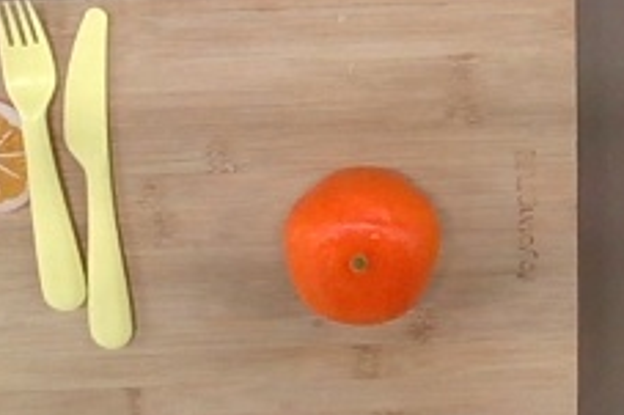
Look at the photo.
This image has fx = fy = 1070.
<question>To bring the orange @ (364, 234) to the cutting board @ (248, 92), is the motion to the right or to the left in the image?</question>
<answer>left</answer>
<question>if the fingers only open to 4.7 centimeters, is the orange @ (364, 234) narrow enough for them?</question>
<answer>no</answer>
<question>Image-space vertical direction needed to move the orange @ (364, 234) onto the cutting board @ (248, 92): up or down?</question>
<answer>up</answer>
